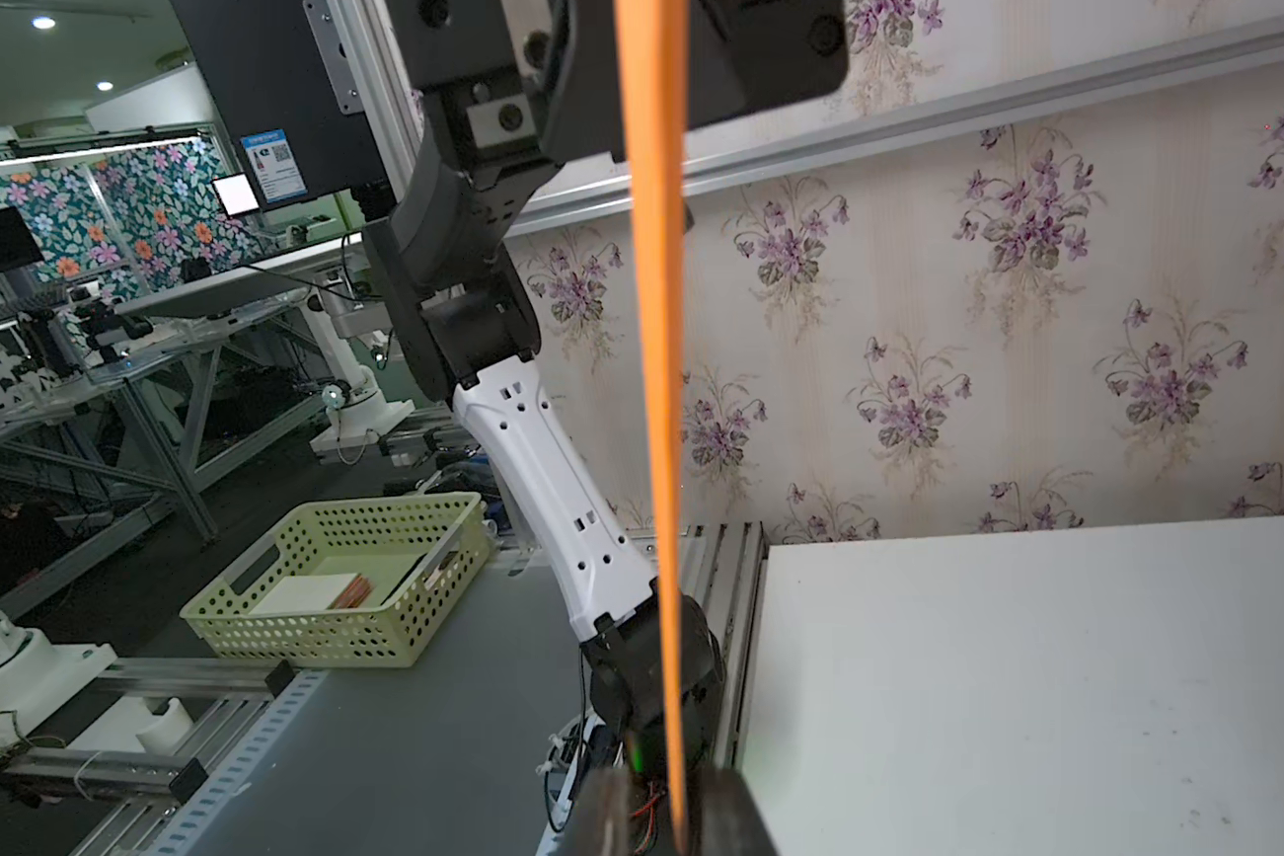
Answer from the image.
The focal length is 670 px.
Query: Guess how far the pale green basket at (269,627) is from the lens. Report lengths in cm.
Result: 73.8 cm
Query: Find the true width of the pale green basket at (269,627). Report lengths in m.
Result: 0.321 m
